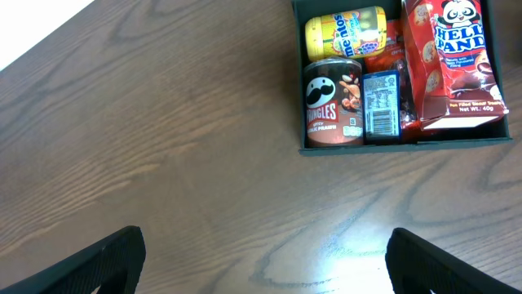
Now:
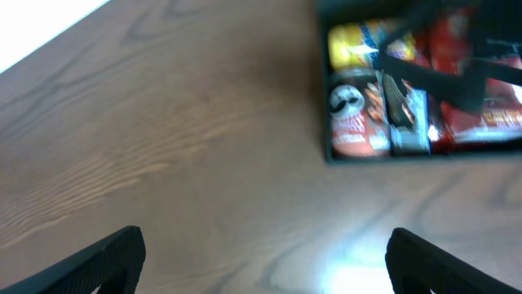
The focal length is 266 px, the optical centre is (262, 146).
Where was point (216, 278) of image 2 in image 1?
[210, 275]
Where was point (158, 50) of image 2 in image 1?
[142, 51]
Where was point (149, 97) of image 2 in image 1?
[136, 99]
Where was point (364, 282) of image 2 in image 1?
[355, 270]
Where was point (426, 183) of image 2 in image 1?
[412, 169]
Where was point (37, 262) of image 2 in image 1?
[32, 270]
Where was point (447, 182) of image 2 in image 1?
[432, 168]
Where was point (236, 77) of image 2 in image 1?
[221, 75]
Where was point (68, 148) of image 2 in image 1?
[57, 154]
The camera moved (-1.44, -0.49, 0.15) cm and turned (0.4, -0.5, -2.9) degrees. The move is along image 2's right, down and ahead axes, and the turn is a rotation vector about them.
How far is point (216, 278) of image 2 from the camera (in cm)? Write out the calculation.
In image 1: (210, 275)
Lens distortion: small
With the camera's turn undone = (210, 275) rotated by (-0.4, 0.5, 2.9) degrees = (206, 274)
Disparity in x = 206 − 216 = -10 px
Pixels from centre = 206 − 262 = -56 px
Depth = (focal length × move right − pixels from centre × move ahead) / disparity = (266 × (-1.44) − (-56) × 0.15) / (-10) = (-383.04 − (-8.4)) / (-10) = -374.64 / (-10) = 37.5 cm
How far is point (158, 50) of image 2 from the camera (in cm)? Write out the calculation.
In image 1: (142, 51)
Lens distortion: small
With the camera's turn undone = (142, 51) rotated by (-0.4, 0.5, 2.9) degrees = (150, 48)
Disparity in x = 150 − 158 = -8 px, too small to triangulate
Depth by eye ≈ 45.6 cm
